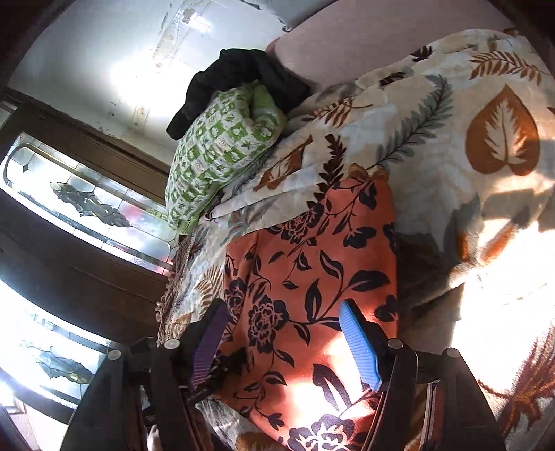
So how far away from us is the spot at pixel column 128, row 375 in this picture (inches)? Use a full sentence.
In camera coordinates, the spot at pixel column 128, row 375 has a depth of 2.2 inches.
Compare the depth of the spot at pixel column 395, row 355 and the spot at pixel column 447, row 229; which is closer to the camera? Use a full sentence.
For the spot at pixel column 395, row 355 versus the spot at pixel column 447, row 229, closer to the camera is the spot at pixel column 395, row 355.
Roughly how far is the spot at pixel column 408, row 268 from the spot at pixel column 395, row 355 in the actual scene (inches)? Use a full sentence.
A straight line from the spot at pixel column 408, row 268 to the spot at pixel column 395, row 355 would be 5.5 inches long.
